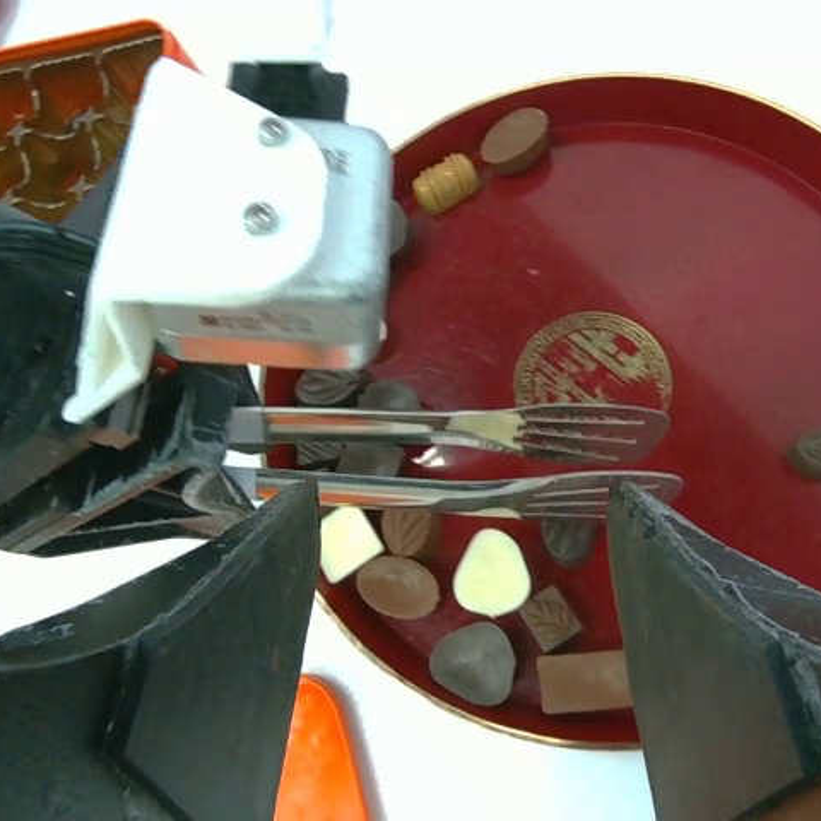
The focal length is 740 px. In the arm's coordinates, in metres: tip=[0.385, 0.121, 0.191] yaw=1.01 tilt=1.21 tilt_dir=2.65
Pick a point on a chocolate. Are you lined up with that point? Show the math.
Chocolate: pixel (474, 662)
Where the gripper would land if it went straight down: (529, 574)
Gap right in the picture ≈ -0.023 m
Gap up in the picture ≈ -0.035 m
Picture right, in the arm's axes = (cos(yaw), sin(yaw)) = (cos(1.01), sin(1.01)) = (0.532, 0.847)
Picture up, in the arm's axes = (-sin(yaw), cos(yaw)) = (-0.847, 0.532)
Move = gap right × picture right + gap up × picture up = -0.023 × (0.532, 0.847) + (-0.035) × (-0.847, 0.532) = (0.017, -0.038) m
Goal = tip + move = (0.385, 0.121) + (0.017, -0.038) = (0.402, 0.083) m
Distance to move = √(0.017² + (-0.038)²) = 0.042 m
Lined up (within 0.02 m)? 0.042 ≥ 0.02, so no
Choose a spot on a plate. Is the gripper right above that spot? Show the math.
Plate: pixel (696, 272)
Where the gripper would land if it went straight down: (529, 574)
Gap right in the picture ≈ 0.079 m
Gap up in the picture ≈ 0.137 m
Picture right, in the arm's axes = (cos(yaw), sin(yaw)) = (cos(1.01), sin(1.01)) = (0.532, 0.847)
Picture up, in the arm's axes = (-sin(yaw), cos(yaw)) = (-0.847, 0.532)
Move = gap right × picture right + gap up × picture up = 0.079 × (0.532, 0.847) + 0.137 × (-0.847, 0.532) = (-0.074, 0.140) m
Goal = tip + move = (0.385, 0.121) + (-0.074, 0.140) = (0.311, 0.261) m
Distance to move = √((-0.074)² + 0.140²) = 0.158 m
Lined up (within 0.02 m)? 0.158 ≥ 0.02, so no
